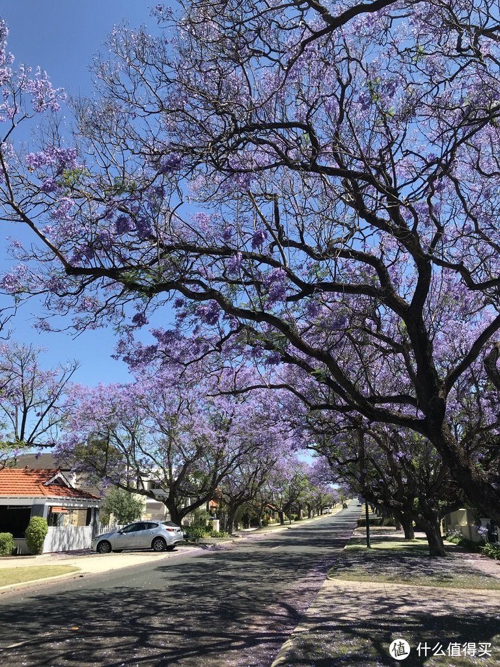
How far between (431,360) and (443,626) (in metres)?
3.79

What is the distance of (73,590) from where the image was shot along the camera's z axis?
11289mm

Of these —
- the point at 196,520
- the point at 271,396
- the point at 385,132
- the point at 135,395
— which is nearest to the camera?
the point at 385,132

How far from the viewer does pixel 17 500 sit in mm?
21875

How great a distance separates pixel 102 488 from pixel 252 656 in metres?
21.6

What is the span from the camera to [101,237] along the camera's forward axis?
736cm

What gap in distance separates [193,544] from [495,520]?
23436mm

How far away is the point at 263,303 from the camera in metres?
7.92

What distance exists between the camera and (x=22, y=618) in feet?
26.4

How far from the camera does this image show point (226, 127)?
753cm

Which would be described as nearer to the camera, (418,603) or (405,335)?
(418,603)

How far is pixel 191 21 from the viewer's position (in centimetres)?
655

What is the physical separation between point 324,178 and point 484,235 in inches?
124

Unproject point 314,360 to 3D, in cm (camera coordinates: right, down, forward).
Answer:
(158, 66, 1226)

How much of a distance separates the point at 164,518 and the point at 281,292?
47451 millimetres

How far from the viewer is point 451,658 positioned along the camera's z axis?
18.8 feet

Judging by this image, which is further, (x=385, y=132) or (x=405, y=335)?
(x=405, y=335)

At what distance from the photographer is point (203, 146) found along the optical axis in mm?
7500

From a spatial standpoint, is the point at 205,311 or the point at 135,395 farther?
the point at 135,395

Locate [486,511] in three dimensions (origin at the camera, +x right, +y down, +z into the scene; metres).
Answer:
(2.89, 2.18, 6.16)

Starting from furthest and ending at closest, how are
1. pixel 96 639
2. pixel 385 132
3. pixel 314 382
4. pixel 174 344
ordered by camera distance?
pixel 314 382
pixel 174 344
pixel 385 132
pixel 96 639

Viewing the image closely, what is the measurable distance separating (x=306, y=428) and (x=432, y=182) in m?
9.42

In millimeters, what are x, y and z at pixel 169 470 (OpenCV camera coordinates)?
(-4332, 7383, 27125)
